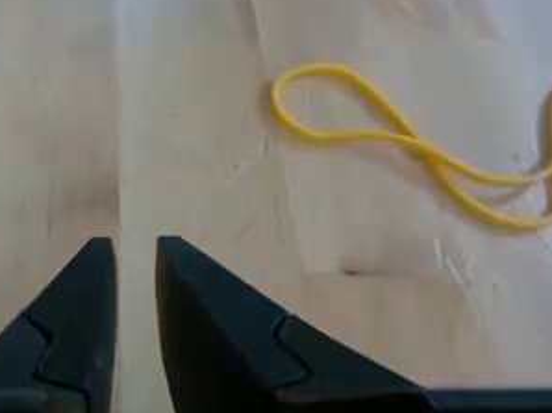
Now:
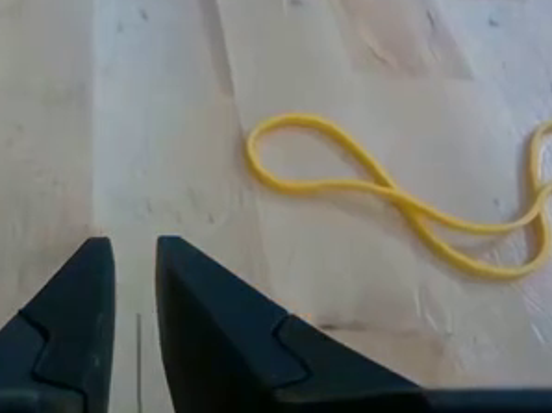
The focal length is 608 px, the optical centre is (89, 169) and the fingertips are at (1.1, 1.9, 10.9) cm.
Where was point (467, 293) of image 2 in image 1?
[487, 243]
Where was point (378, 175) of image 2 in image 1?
[402, 125]
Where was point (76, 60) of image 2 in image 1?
[100, 7]
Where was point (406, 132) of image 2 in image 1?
[430, 84]
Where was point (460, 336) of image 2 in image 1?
[480, 285]
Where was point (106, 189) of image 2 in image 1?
[133, 137]
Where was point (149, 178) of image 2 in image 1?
[175, 126]
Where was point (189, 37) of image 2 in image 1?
out of view
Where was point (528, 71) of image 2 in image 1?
out of view
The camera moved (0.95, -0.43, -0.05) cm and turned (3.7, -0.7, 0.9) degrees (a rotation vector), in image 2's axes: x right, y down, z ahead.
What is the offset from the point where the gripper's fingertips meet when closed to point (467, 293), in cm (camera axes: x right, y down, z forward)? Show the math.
Match in image 1: (487, 243)
Lens distortion: small
Corrected for the turn = (487, 243) rotated by (-3.7, 0.7, -0.9) degrees = (503, 278)
Disparity in x = 503 − 467 = 36 px
Pixels from centre = 503 − 89 = 414 px
Depth = (focal length × move right − pixels from centre × move ahead) / disparity = (608 × 0.95 − 414 × (-0.05)) / 36 = (577.6 − (-20.7)) / 36 = 598.3 / 36 = 16.6 cm
Right of the camera = (x − centre x) × depth / focal length = (467 − 89) × 16.6 / 608 = 10.3 cm
Down from the camera = (y − centre y) × depth / focal length = (293 − 169) × 16.6 / 608 = 3.4 cm
From the fingertips = (right, down, depth) − fingertips = (10.3, 3.4, 16.6) − (1.1, 1.9, 10.9) = (9.2, 1.5, 5.7) cm
Between the fingers? no
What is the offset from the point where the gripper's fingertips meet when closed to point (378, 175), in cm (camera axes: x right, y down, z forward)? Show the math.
Match in image 1: (402, 125)
Lens distortion: small
Corrected for the turn = (402, 125) rotated by (-3.7, 0.7, -0.9) degrees = (410, 159)
Disparity in x = 410 − 378 = 32 px
Pixels from centre = 410 − 89 = 321 px
Depth = (focal length × move right − pixels from centre × move ahead) / disparity = (608 × 0.95 − 321 × (-0.05)) / 32 = (577.6 − (-16.05)) / 32 = 593.65 / 32 = 18.6 cm
Right of the camera = (x − centre x) × depth / focal length = (378 − 89) × 18.6 / 608 = 8.8 cm
Down from the camera = (y − centre y) × depth / focal length = (175 − 169) × 18.6 / 608 = 0.2 cm
From the fingertips = (right, down, depth) − fingertips = (8.8, 0.2, 18.6) − (1.1, 1.9, 10.9) = (7.7, -1.7, 7.7) cm
Between the fingers? no
